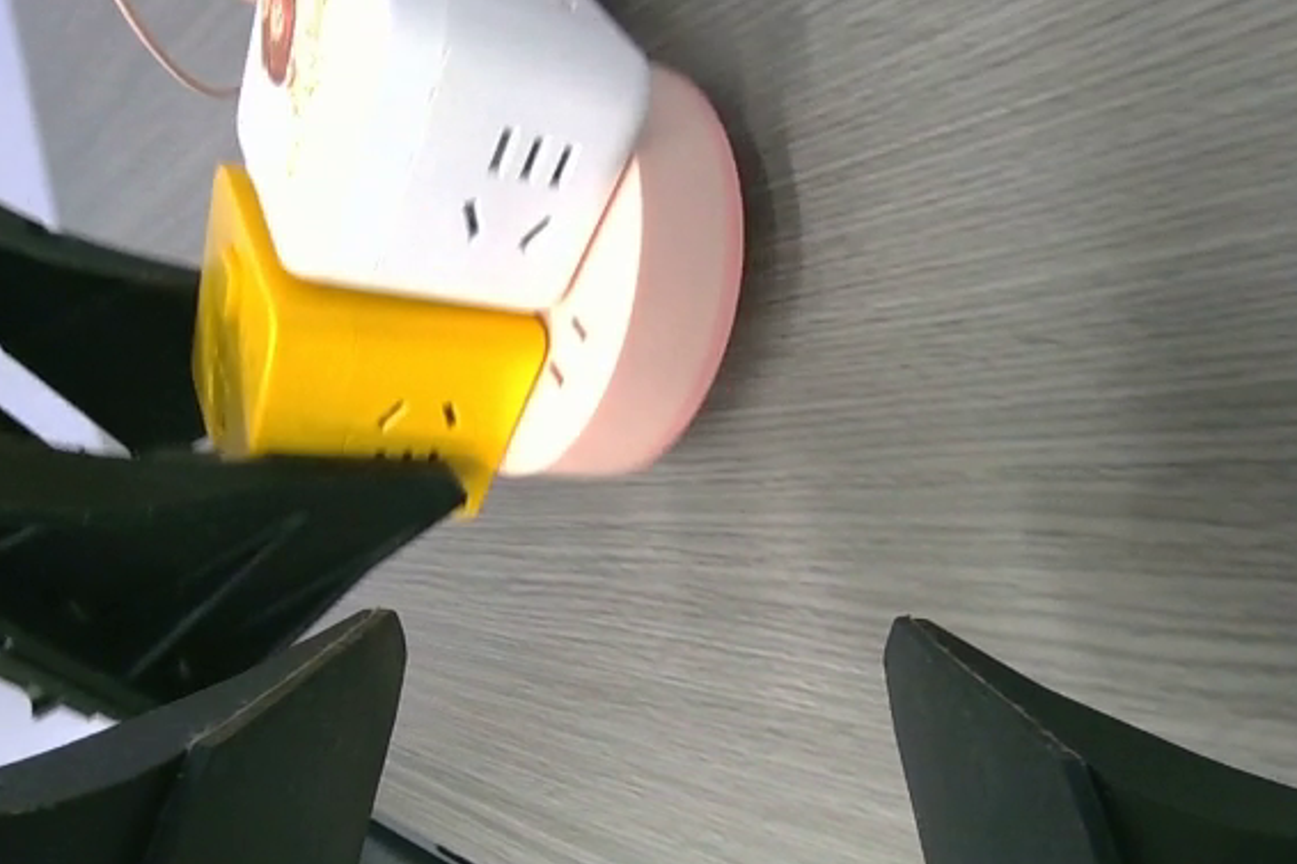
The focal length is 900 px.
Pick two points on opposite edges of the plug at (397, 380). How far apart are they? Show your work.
Actual size ≈ 7.8 cm
Edges: (200, 296), (512, 430)
Size in pixels = √((512 - 200)² + (430 - 296)²) = 340 px
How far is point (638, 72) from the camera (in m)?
0.154
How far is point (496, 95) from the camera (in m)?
0.145
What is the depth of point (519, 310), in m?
0.187
